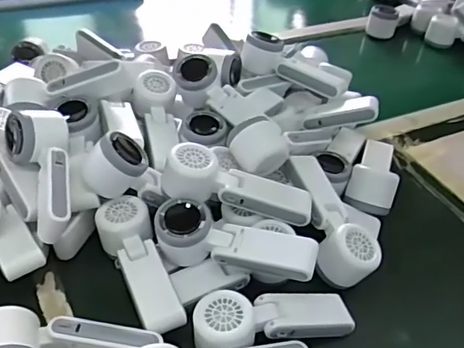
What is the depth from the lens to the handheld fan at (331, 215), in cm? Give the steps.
Edges: (307, 155), (352, 286)
Physical size parallel to the image plane ~ 15.9 cm
Size in the image = sqrt((352 - 307)**2 + (286 - 155)**2) = 139 px
Focal length ~ 520 px
Depth = focal length * physical size / size in the image = 520 * 15.9 / 139 = 59.5 cm
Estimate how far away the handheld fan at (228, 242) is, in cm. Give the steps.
Edges: (154, 228), (318, 249)
Physical size parallel to the image plane ~ 17.1 cm
Size in the image = sqrt((318 - 154)**2 + (249 - 228)**2) = 165 px
Depth = focal length * physical size / size in the image = 520 * 17.1 / 165 = 53.9 cm
